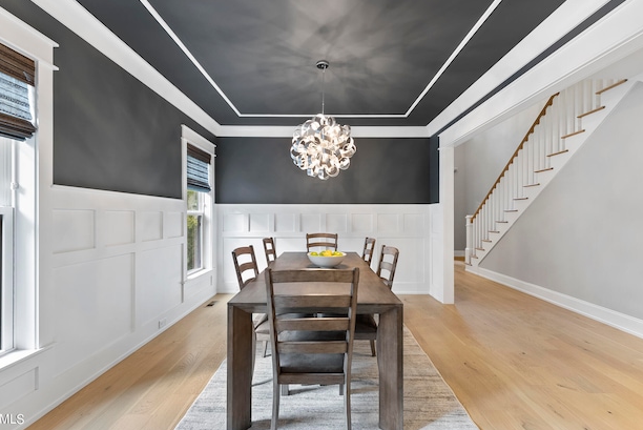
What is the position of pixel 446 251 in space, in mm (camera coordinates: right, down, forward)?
(1759, 519, 4811)

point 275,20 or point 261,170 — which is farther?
point 261,170

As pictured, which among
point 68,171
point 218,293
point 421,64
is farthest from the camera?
point 218,293

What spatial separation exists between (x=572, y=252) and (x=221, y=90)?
4.83 metres

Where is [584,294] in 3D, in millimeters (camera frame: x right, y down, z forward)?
(3251, 986, 4188)

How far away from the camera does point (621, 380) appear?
99.2 inches

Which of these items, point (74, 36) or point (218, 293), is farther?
point (218, 293)

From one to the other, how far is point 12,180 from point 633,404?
410 cm

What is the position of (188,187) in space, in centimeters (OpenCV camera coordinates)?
(-172, -35, 446)

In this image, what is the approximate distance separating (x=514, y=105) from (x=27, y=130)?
11.9ft

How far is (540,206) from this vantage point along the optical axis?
5119mm

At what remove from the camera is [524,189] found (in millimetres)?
5451

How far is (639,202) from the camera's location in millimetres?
3509

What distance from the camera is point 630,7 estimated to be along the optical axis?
1863mm

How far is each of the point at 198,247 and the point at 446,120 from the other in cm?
393

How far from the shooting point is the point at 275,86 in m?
3.74

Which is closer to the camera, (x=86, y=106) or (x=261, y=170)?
(x=86, y=106)

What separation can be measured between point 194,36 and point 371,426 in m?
3.00

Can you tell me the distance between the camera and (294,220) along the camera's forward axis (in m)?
5.39

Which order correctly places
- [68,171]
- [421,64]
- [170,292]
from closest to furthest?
[68,171], [421,64], [170,292]

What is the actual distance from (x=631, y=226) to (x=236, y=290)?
514 cm

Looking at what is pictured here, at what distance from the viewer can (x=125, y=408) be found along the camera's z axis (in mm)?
2180

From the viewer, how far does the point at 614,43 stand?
1.98 m
